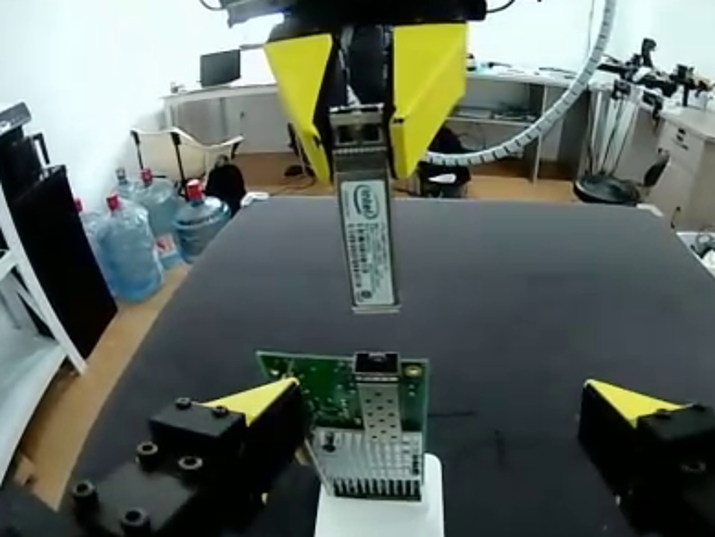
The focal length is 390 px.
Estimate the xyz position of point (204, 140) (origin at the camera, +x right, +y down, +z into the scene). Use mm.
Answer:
(-1302, -1008, 2885)

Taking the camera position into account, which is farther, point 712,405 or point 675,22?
point 675,22

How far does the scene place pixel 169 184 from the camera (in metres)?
1.783

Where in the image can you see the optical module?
(369, 209)

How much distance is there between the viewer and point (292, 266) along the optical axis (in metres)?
0.455

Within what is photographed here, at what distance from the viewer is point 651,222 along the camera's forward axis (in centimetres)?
47.0

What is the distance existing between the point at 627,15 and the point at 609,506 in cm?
304.3

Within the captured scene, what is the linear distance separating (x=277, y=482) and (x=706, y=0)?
11.659 ft

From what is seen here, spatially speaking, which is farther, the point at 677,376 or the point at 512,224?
the point at 512,224

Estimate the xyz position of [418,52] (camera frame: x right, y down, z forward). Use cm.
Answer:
(1.9, -7.6, 11.9)

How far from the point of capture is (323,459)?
18.0 centimetres

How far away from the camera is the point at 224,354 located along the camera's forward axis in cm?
34.9

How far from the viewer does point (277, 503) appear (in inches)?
8.99

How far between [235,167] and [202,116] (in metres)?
1.217

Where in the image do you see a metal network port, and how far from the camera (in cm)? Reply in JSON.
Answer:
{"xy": [378, 398], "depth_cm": 13.9}

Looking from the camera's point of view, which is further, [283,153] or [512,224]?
[283,153]

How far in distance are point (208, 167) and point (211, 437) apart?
6.891ft

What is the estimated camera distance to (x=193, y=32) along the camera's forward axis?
2.386 meters

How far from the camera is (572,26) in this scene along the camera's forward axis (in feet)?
6.539
